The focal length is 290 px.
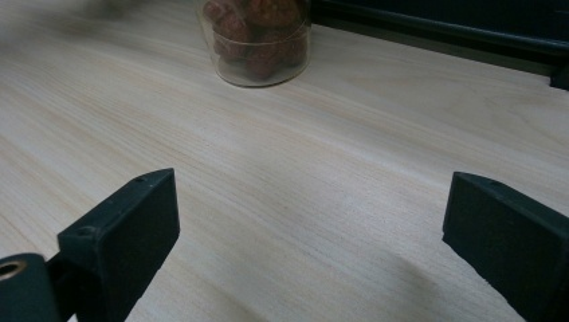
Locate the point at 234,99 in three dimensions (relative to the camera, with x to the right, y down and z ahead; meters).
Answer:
(-0.030, -0.037, 0.176)

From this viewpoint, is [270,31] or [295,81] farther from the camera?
[295,81]

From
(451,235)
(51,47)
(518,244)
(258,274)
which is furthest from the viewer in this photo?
(51,47)

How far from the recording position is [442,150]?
14.1 centimetres

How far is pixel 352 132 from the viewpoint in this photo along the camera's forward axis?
6.00 inches

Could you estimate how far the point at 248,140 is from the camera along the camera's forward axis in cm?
15.5

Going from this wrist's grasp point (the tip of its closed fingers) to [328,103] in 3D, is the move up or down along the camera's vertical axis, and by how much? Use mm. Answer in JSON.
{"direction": "up", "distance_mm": 39}

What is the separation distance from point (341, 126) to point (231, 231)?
78mm

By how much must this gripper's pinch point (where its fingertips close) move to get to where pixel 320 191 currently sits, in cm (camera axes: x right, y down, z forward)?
(0.7, 0.7, 2.0)

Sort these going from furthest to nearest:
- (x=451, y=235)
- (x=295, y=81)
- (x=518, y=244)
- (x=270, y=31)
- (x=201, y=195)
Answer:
(x=295, y=81) > (x=270, y=31) > (x=201, y=195) > (x=451, y=235) > (x=518, y=244)

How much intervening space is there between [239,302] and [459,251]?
7.5 centimetres

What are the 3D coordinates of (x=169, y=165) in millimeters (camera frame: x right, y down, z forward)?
(-59, 3, 149)

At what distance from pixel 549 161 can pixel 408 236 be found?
0.08 metres

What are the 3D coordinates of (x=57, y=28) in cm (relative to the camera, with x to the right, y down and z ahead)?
(-20.0, -11.6, 25.5)

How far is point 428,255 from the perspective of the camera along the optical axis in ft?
0.36

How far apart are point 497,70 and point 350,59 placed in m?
0.09

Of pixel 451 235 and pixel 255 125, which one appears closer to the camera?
pixel 451 235

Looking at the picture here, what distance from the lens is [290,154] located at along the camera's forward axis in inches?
5.77

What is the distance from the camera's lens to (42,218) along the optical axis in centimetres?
13.5

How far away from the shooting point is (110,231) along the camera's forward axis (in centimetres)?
5.5

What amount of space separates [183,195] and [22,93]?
6.25 inches

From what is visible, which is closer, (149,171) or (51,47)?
(149,171)

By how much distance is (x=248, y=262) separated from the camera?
115mm

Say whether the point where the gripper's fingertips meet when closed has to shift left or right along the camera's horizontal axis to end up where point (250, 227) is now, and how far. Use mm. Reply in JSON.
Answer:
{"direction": "left", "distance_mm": 23}

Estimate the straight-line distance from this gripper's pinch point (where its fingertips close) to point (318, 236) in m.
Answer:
0.03

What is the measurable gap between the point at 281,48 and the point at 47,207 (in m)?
0.14

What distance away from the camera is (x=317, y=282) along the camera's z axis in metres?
0.11
